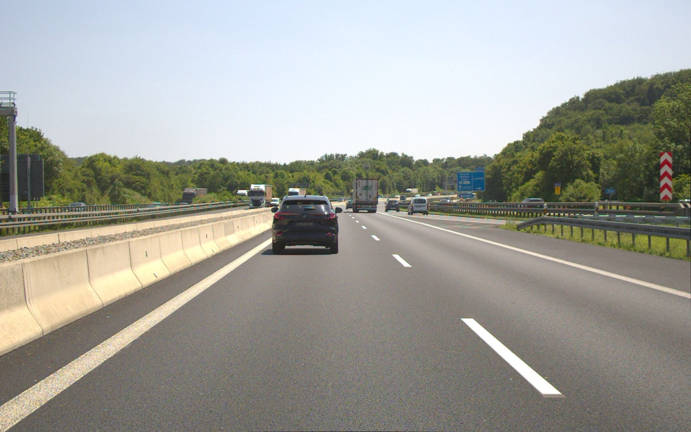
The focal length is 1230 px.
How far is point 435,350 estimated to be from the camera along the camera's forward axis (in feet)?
40.2

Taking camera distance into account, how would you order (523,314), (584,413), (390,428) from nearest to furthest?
(390,428)
(584,413)
(523,314)

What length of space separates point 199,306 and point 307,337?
4090 mm

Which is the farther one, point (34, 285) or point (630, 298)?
point (630, 298)

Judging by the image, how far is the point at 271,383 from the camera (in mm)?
10154

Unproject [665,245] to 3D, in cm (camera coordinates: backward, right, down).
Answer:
(-3651, 956, 100)

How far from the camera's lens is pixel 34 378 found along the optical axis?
10.2m

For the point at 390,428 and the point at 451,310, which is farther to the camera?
the point at 451,310

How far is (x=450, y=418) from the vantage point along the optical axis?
27.7 feet

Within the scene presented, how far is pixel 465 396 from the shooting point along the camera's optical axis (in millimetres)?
9419

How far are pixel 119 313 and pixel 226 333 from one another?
2835 mm

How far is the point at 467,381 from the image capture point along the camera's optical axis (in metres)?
10.2

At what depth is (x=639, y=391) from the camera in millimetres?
9851

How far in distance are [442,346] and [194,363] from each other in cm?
285

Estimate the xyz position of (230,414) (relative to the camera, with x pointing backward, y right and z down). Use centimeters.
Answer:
(-880, -80, 144)

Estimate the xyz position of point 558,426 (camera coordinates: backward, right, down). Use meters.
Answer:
(-8.19, 1.43, 1.42)

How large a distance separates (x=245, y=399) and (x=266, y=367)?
175 centimetres

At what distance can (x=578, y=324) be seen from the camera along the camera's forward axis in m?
14.8

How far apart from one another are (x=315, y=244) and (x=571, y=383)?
2199 cm

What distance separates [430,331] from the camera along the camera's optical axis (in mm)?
13960

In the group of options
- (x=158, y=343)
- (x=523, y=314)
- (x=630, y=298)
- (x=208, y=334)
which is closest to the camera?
(x=158, y=343)

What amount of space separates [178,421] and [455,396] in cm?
224

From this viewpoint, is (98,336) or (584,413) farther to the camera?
(98,336)
